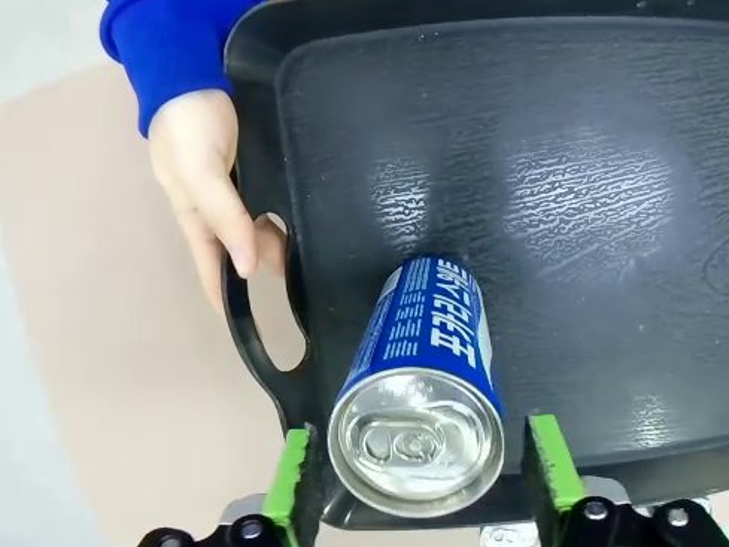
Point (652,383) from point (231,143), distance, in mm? 270 millimetres.
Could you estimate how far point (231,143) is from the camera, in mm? 250 millimetres.
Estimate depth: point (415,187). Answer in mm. 279 millimetres.
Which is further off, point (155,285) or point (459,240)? Point (155,285).
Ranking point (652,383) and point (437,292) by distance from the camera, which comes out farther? Point (652,383).
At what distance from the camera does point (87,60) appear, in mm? 1355 millimetres.
